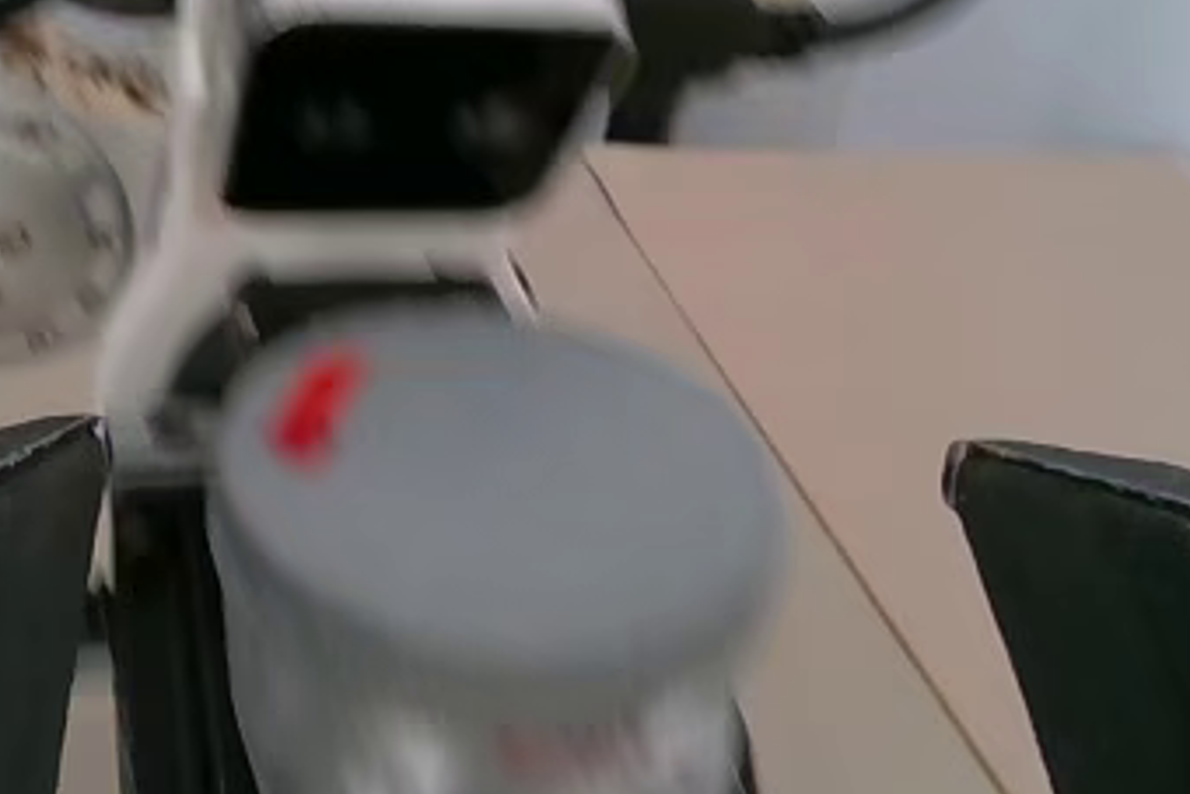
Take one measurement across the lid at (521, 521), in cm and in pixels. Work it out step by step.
Physical size ~ 4.5 cm
Endpoints: (220, 447), (766, 583)
Size in the image = sqrt((766 - 220)**2 + (583 - 447)**2) = 563 px
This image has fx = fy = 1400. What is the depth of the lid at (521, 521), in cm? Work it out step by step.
Depth = focal length * physical size / size in the image = 1400 * 4.5 / 563 = 11.2 cm
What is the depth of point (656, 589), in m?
0.099
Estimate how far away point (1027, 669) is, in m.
0.094
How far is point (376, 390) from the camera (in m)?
0.125
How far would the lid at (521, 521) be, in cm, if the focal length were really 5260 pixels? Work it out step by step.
Depth = focal length * physical size / size in the image = 5260 * 4.5 / 563 = 42.0 cm
